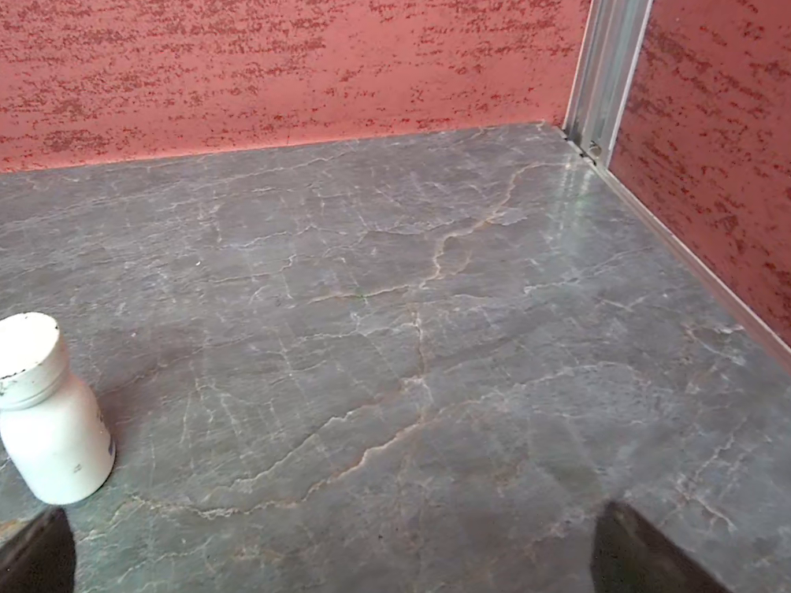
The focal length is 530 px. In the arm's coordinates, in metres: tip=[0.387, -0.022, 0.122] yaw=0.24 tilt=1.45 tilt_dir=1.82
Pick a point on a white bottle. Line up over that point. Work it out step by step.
White bottle: at (44, 411)
Spot straight below the gripper: below the picture
Gap right in the picture ≈ -0.105 m
Gap up in the picture ≈ 0.078 m
Picture right, in the arm's axes = (cos(yaw), sin(yaw)) = (cos(0.24), sin(0.24)) = (0.971, 0.238)
Picture up, in the arm's axes = (-sin(yaw), cos(yaw)) = (-0.238, 0.971)
Move = gap right × picture right + gap up × picture up = -0.105 × (0.971, 0.238) + 0.078 × (-0.238, 0.971) = (-0.121, 0.051) m
Target = tip + move = (0.387, -0.022) + (-0.121, 0.051) = (0.266, 0.029) m
Length of the move = √((-0.121)² + 0.051²) = 0.131 m
Lined up before the move (within 0.02 m)? 0.131 ≥ 0.02, so no
